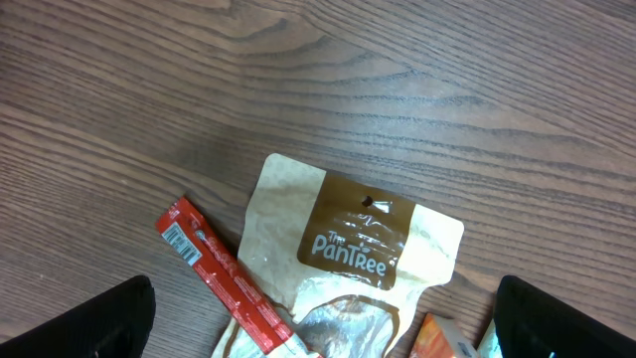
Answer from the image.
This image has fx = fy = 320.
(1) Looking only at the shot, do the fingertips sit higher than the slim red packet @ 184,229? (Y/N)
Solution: N
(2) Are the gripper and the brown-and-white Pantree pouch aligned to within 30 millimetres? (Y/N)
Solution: N
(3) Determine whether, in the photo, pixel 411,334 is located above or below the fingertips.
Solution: below
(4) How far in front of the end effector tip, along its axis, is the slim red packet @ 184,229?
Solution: 122 millimetres
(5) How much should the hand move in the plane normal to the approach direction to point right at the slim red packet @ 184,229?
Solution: 97 millimetres left, then 62 millimetres down
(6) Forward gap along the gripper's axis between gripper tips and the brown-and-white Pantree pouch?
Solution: 106 millimetres
